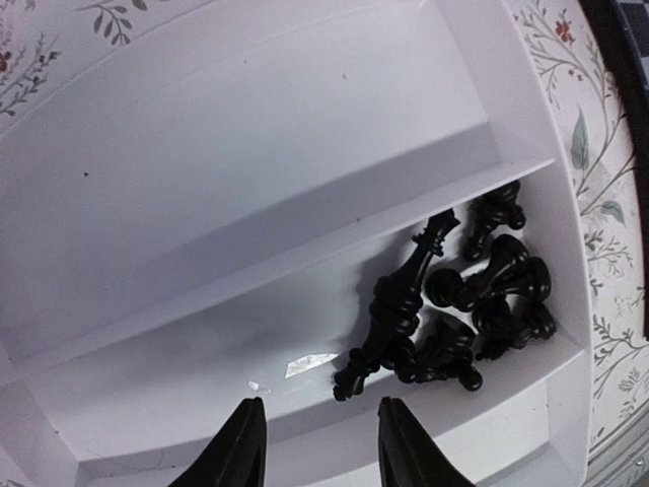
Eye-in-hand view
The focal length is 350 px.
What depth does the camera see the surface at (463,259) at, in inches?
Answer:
5.0 inches
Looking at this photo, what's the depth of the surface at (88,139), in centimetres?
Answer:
11.4 centimetres
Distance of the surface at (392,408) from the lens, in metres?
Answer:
0.084 metres
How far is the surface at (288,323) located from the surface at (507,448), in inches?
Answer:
5.8 inches
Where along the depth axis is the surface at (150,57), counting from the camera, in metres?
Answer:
0.112 metres
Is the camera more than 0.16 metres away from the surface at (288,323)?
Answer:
no
